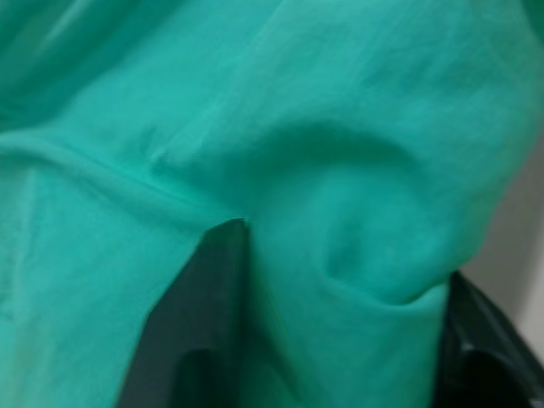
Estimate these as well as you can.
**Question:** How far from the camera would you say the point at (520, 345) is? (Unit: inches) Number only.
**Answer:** 2.5

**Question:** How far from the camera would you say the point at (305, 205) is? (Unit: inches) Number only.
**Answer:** 3.0

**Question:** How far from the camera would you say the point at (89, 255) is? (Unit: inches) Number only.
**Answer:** 4.2

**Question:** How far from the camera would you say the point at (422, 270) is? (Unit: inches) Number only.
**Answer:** 2.6

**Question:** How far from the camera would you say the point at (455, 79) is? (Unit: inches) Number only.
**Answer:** 2.6

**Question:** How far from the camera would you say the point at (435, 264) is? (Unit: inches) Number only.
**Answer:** 2.6

